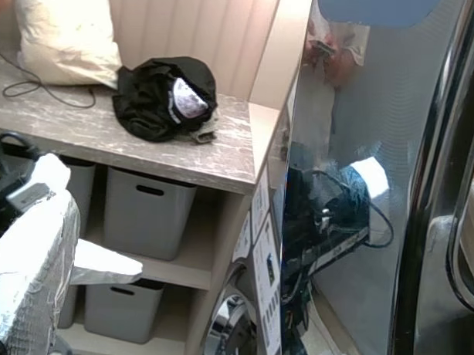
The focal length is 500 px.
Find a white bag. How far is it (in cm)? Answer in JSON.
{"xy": [70, 52], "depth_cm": 129.5}
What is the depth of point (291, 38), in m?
1.487
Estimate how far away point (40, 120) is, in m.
1.217
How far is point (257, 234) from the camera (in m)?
1.000
